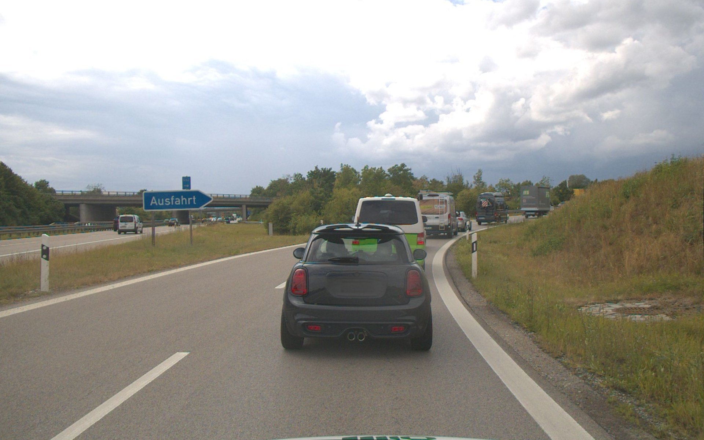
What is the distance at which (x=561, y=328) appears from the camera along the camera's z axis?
7530 mm

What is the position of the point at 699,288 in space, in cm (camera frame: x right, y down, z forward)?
(575, 115, 996)

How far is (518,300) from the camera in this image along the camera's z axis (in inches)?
401

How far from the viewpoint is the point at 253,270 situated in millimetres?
16203

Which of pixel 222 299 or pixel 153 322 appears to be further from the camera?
pixel 222 299

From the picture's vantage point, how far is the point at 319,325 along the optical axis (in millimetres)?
6360

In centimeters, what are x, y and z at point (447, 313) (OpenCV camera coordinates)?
(140, 145, 924)

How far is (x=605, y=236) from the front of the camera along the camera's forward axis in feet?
59.2

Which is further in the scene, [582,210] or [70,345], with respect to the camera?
[582,210]

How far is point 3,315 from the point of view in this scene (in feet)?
29.4

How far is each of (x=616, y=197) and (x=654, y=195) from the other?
12.3 feet

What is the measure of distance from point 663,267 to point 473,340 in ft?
22.6

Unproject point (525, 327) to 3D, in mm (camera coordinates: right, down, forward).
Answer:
(2427, 1539, 8579)

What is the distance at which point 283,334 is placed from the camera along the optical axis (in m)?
7.72

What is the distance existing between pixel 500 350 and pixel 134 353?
4.15 metres

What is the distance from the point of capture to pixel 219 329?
26.4 ft

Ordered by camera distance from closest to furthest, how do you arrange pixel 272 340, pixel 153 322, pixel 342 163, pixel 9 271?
pixel 272 340 → pixel 153 322 → pixel 9 271 → pixel 342 163

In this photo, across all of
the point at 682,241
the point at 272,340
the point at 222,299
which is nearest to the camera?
the point at 272,340

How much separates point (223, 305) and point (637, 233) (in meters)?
11.2

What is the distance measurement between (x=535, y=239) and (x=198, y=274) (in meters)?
17.0

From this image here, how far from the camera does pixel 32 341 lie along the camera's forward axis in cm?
725

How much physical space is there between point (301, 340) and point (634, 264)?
10154 millimetres

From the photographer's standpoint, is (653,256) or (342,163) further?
(342,163)
